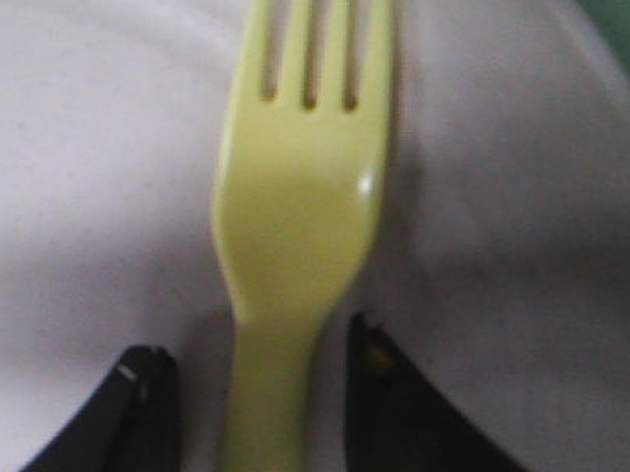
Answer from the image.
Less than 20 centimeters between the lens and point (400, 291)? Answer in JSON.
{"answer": true}
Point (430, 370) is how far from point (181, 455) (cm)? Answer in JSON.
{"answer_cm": 4.4}
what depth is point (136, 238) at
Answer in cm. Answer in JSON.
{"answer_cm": 12.5}
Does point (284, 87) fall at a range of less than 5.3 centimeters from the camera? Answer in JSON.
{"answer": false}
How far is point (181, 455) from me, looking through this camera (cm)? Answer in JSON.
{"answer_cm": 13.2}
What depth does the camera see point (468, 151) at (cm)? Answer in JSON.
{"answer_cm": 12.0}
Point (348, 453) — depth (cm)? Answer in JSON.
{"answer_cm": 12.0}
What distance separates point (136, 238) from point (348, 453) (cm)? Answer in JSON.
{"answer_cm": 4.7}
